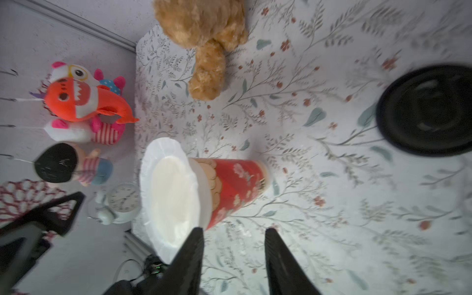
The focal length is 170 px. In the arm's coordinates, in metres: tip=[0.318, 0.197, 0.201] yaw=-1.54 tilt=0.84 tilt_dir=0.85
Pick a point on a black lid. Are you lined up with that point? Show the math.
Black lid: at (427, 110)
Where the gripper would land if lowered straight down: (317, 189)
Offset right in the image ≈ 0.109 m
Offset up in the image ≈ 0.091 m
Image right, in the arm's axes = (cos(yaw), sin(yaw)) = (cos(-1.54), sin(-1.54)) = (0.031, -1.000)
Image up, in the arm's axes = (-sin(yaw), cos(yaw)) = (1.000, 0.031)
Move = offset right × image right + offset up × image up = 0.109 × (0.031, -1.000) + 0.091 × (1.000, 0.031) = (0.094, -0.106) m
New position = tip + move = (0.318, 0.197) + (0.094, -0.106) = (0.412, 0.091) m
Distance to move = √(0.094² + (-0.106)²) = 0.142 m
Lined up (within 0.02 m)? 0.142 ≥ 0.02, so no
